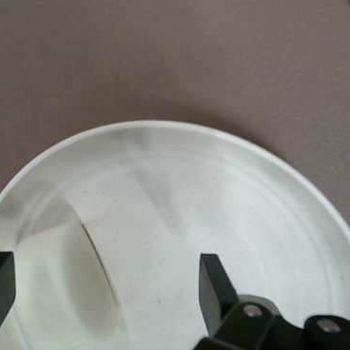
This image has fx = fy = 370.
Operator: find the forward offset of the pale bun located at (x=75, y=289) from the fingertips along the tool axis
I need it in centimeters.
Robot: About 2.9 cm.
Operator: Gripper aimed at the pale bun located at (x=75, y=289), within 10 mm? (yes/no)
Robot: No.
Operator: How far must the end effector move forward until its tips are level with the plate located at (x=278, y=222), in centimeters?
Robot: About 1.6 cm.
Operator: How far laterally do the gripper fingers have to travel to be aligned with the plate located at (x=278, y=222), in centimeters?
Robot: Right by 8.3 cm.
